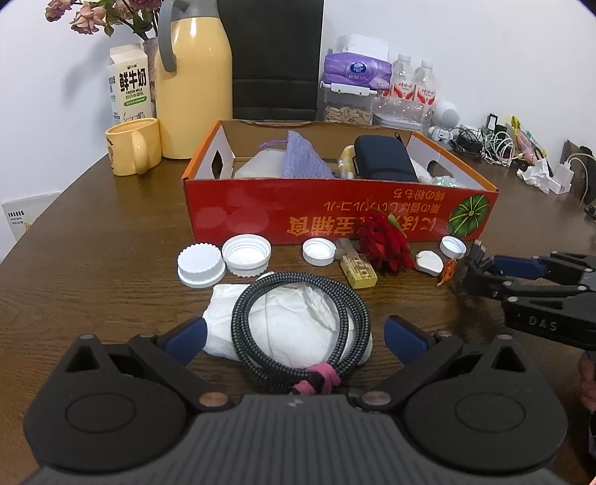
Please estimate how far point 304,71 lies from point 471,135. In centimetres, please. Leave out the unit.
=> 49.3
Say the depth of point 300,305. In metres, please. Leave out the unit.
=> 0.194
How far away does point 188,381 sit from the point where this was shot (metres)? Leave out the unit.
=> 0.066
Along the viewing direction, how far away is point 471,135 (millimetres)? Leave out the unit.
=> 619
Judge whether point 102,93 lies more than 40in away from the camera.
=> nope
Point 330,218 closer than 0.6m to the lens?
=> yep
